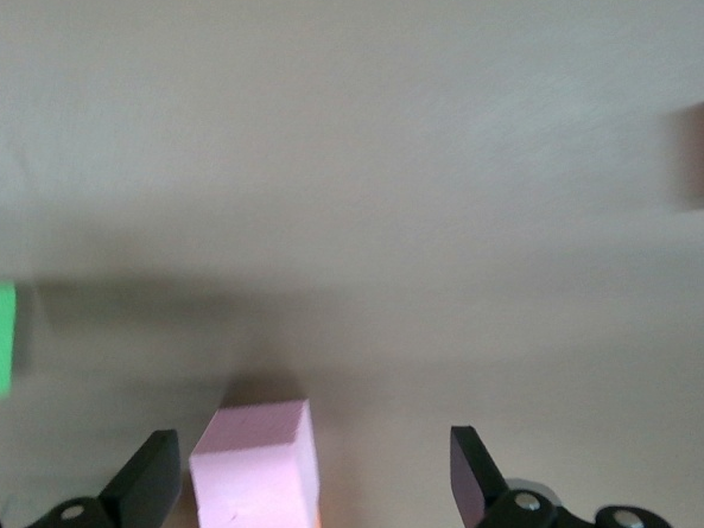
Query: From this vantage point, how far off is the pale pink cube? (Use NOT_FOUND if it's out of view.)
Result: Maybe 0.235 m.
